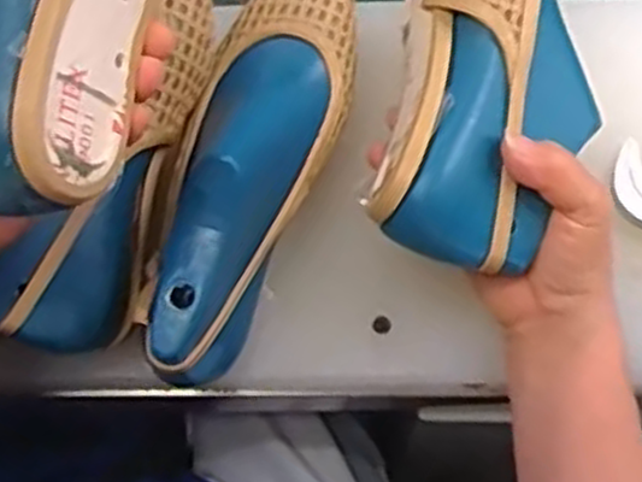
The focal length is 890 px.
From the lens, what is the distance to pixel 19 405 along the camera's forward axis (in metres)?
0.545

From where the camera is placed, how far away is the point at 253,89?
46.5 centimetres

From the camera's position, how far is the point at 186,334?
40.7cm

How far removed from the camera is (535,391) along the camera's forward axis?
44.6 cm

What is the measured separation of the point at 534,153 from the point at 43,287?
0.239 metres

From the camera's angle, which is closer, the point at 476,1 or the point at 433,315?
the point at 476,1

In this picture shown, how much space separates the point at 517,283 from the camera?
1.465 feet

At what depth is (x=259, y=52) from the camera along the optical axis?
0.488m

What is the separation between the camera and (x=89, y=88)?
321 mm

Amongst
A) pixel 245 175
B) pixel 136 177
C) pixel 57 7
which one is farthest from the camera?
pixel 136 177

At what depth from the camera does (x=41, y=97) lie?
30.2 centimetres

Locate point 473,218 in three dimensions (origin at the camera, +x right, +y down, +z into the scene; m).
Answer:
(0.072, -0.011, 0.424)

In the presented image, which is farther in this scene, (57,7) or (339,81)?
(339,81)

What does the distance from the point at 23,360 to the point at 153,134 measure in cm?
14.2

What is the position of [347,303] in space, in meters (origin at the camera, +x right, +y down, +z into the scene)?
(0.014, 0.033, 0.488)

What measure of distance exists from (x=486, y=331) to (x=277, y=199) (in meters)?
0.135

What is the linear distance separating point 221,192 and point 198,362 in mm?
82

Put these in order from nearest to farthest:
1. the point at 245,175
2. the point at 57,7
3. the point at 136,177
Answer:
the point at 57,7, the point at 245,175, the point at 136,177

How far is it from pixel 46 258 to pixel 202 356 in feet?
0.287

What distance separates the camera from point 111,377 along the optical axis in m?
0.488

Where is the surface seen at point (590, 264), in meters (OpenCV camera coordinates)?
(0.126, 0.010, 0.425)

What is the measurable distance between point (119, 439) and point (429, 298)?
22.6 centimetres

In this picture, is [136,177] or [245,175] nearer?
[245,175]
